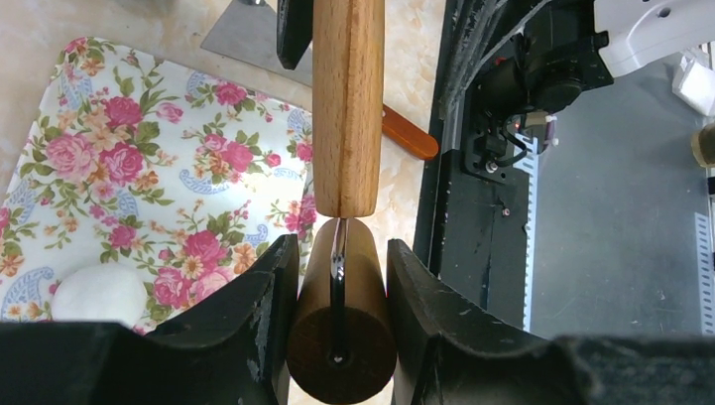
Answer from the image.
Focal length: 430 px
Question: Find the distance between point (301, 106) and the camera.
Answer: 0.395 metres.

Question: Find the depth of point (322, 176).
Answer: 0.151 metres.

Question: What's the camera's distance to point (692, 76)?
Answer: 0.731 metres.

Question: Is point (287, 244) in front of point (461, 144), as seen from the camera? (Y/N)
Answer: Y.

Question: Is point (529, 84) nearer than 0.3 metres to the camera or not? (Y/N)
Answer: N.

